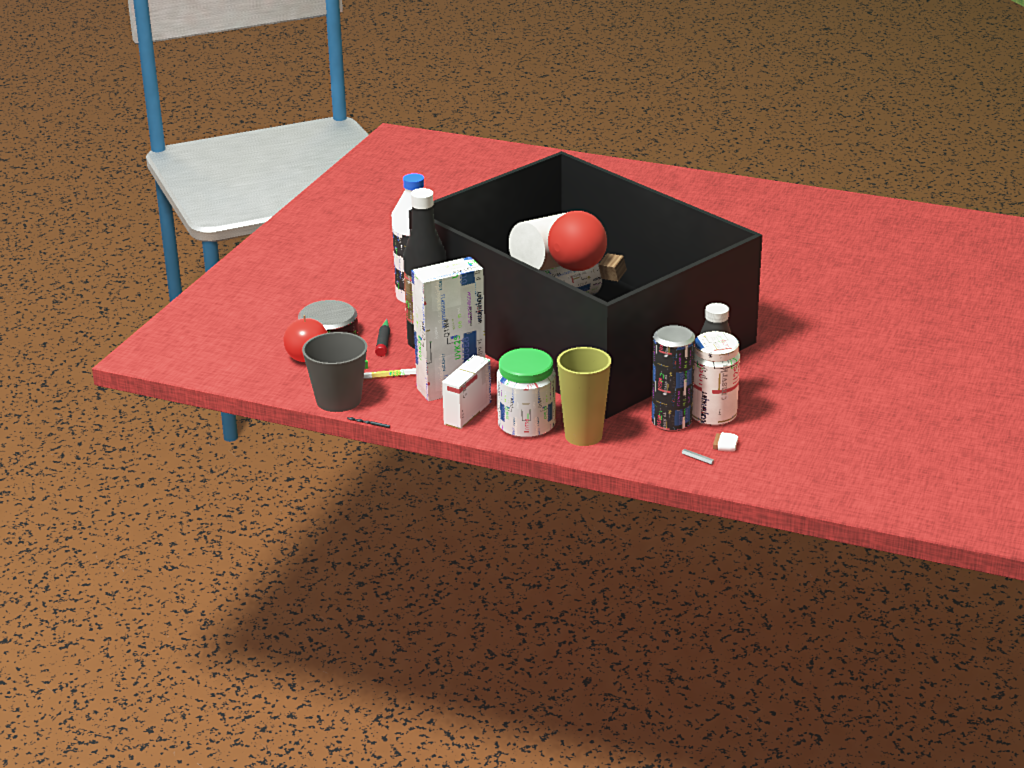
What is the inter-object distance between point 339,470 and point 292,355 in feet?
3.17

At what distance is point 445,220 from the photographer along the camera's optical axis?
106.25 inches

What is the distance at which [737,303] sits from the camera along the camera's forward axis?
8.484ft

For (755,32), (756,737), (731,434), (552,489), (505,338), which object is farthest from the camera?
(755,32)

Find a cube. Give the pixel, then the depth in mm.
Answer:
(612, 267), 2715 mm

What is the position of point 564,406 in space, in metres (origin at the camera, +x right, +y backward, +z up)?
(0.068, -2.405, -0.029)

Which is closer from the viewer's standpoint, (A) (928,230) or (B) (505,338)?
(B) (505,338)

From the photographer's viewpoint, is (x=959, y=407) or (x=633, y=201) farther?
(x=633, y=201)

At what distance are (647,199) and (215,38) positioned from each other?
3.18 metres

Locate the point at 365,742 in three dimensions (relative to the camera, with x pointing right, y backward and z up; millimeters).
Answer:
(-226, -2884, -553)

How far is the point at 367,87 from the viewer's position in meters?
5.24

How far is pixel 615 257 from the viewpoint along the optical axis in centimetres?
272.9

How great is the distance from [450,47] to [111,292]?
168.6 centimetres

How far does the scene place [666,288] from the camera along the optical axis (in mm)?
2464

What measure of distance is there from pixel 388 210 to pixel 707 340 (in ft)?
2.63

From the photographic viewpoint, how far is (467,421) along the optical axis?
2.47m

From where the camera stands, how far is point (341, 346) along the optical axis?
8.306ft

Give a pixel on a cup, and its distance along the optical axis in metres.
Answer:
[336,369], 2.460 metres

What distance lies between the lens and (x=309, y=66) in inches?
211.93
